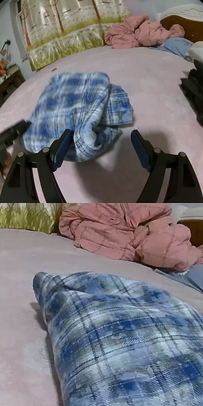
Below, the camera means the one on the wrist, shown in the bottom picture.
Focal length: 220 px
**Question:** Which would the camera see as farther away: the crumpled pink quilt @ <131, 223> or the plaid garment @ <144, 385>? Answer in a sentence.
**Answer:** Out of the crumpled pink quilt @ <131, 223> and the plaid garment @ <144, 385>, the one further from the camera is the crumpled pink quilt.

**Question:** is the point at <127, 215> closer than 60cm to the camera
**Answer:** No.

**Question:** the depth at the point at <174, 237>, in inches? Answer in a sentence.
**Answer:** The distance from the camera to the point at <174, 237> is 36.2in.

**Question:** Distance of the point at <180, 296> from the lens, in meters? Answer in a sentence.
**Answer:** The depth of the point at <180, 296> is 0.674m.

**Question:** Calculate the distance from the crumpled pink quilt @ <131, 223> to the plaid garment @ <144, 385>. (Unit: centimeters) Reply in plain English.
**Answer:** Straight-line distance, the crumpled pink quilt @ <131, 223> to the plaid garment @ <144, 385>: 100.6cm.

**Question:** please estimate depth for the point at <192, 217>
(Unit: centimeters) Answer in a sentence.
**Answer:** In this image, the depth of the point at <192, 217> is roughly 136.0cm.

